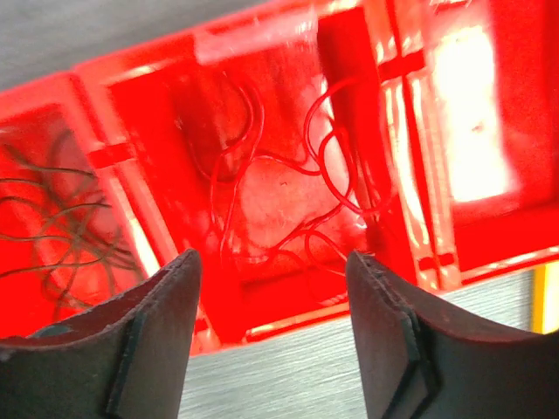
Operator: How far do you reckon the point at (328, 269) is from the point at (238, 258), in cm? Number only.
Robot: 6.2
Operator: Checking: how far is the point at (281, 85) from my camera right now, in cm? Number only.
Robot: 22.1
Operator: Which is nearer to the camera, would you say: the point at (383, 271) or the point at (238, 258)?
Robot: point at (383, 271)
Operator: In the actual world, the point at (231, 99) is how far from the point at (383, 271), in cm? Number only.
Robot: 15.1
